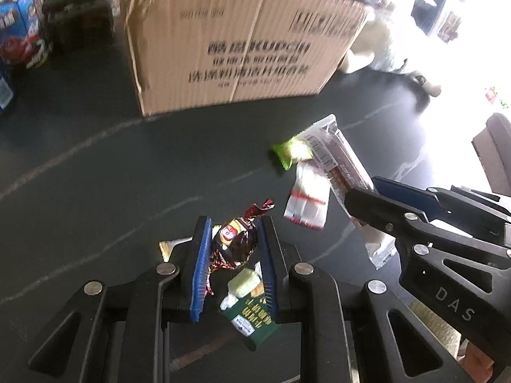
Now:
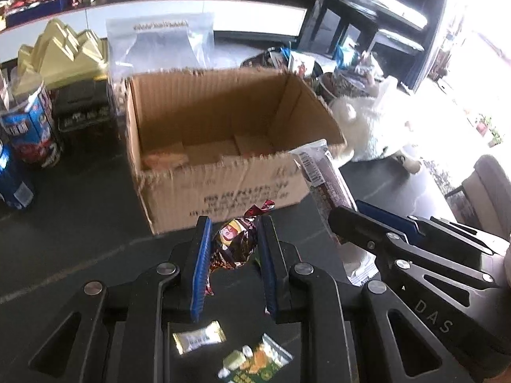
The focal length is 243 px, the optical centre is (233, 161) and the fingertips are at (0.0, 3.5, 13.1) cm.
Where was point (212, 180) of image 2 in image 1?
[219, 11]
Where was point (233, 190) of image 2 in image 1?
[245, 39]
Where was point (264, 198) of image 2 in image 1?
[279, 67]
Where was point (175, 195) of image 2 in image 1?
[171, 31]
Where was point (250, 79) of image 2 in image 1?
out of view
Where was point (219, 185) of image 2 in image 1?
[228, 24]
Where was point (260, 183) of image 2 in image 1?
[277, 36]
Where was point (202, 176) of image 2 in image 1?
out of view
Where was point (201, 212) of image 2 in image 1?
[203, 74]
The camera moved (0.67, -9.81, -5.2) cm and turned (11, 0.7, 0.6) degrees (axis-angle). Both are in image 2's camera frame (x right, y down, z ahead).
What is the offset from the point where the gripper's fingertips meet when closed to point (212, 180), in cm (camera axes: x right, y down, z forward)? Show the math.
Same point in image 1: (219, 11)
Lens distortion: too large to triangulate
Depth by eye: about 22.6 cm
Right of the camera = (x - centre x) * depth / focal length = (212 - 233) * 22.6 / 243 = -2.0 cm
Down from the camera = (y - centre y) * depth / focal length = (180 - 161) * 22.6 / 243 = 1.8 cm
From the fingertips = (right, down, depth) - fingertips = (-2.0, 1.8, 22.6) - (0.0, 3.5, 13.1) = (-2.0, -1.7, 9.5) cm
Between the fingers? no
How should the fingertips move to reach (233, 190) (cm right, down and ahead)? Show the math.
Same point in image 1: (245, 39)
Lens distortion: too large to triangulate
Depth by eye: about 25.7 cm
Right of the camera = (x - centre x) * depth / focal length = (233 - 233) * 25.7 / 243 = 0.0 cm
Down from the camera = (y - centre y) * depth / focal length = (190 - 161) * 25.7 / 243 = 3.1 cm
From the fingertips = (right, down, depth) - fingertips = (0.0, 3.1, 25.7) - (0.0, 3.5, 13.1) = (0.0, -0.4, 12.6) cm
Between the fingers? no
